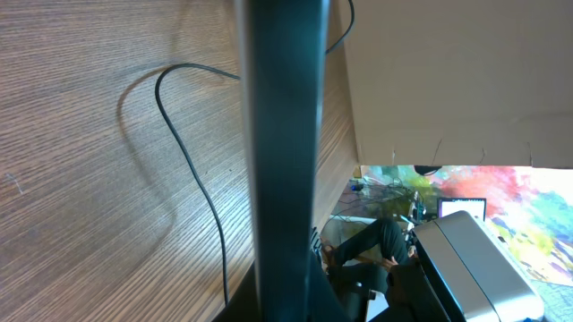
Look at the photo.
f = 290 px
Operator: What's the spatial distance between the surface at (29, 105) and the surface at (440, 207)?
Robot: Best guess: 248 centimeters.
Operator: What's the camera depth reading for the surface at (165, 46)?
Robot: Estimated at 31 centimeters.
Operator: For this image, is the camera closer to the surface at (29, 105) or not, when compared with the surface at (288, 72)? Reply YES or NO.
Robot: NO
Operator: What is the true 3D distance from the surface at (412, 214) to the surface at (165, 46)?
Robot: About 226 centimeters.
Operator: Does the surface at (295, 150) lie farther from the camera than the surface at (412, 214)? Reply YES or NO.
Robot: NO
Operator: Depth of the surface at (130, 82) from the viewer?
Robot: I'd say 28 centimeters.
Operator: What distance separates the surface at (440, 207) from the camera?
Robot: 224 centimeters or so.
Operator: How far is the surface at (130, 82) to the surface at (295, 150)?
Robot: Close to 29 centimeters.
